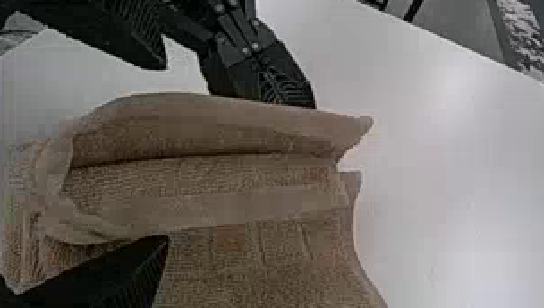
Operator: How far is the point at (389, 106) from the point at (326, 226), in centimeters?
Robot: About 19.9 centimeters apart.
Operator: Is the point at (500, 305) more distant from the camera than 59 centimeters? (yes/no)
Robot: no
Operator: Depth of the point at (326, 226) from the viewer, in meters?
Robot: I'd say 0.280 meters.
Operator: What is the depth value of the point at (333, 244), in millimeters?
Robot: The depth is 273 millimeters.
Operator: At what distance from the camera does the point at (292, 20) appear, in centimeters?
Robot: 49.0 centimeters from the camera.
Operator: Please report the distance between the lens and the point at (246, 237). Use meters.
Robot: 0.264 meters.
